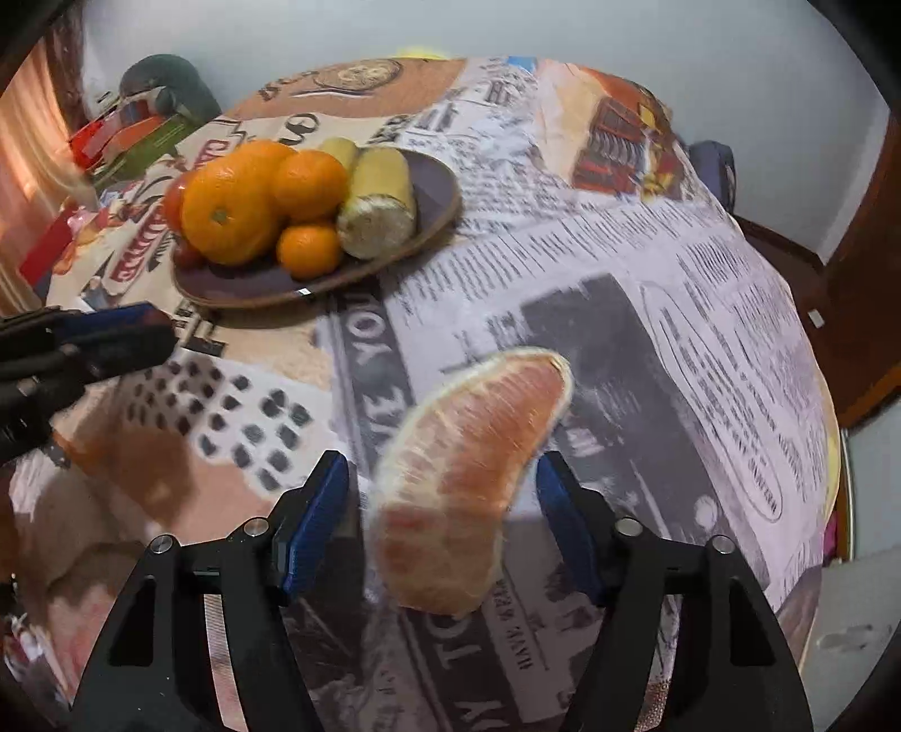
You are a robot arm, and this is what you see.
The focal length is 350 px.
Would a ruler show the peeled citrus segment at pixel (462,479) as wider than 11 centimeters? No.
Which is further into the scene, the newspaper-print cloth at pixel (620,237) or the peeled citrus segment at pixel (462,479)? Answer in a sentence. In this photo, of the newspaper-print cloth at pixel (620,237) and the peeled citrus segment at pixel (462,479), the more distant one is the newspaper-print cloth.
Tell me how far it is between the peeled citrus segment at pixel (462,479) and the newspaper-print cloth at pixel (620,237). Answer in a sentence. The vector from the peeled citrus segment at pixel (462,479) to the newspaper-print cloth at pixel (620,237) has a length of 16.6 centimeters.
